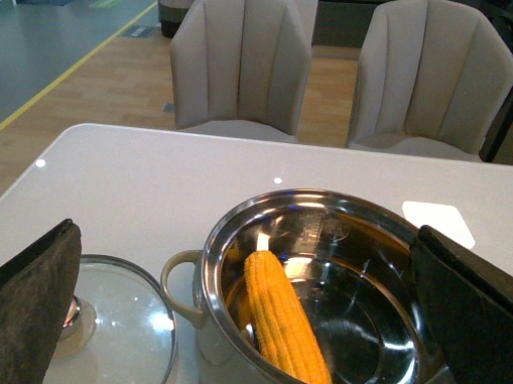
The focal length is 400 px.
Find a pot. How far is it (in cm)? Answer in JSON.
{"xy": [341, 246], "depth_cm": 44.2}
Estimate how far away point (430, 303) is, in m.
0.093
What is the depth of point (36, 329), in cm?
7.9
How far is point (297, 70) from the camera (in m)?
1.320
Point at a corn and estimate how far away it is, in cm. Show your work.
Position in the image: (284, 334)
Edge pixels: (256, 334), (305, 313)
Apparent size = √((305 − 256)² + (334 − 313)²) = 53 px
Real size ≈ 4.6 cm
Depth = focal length × real size ÷ apparent size = 400 × 4.6 ÷ 53 = 34.7 cm
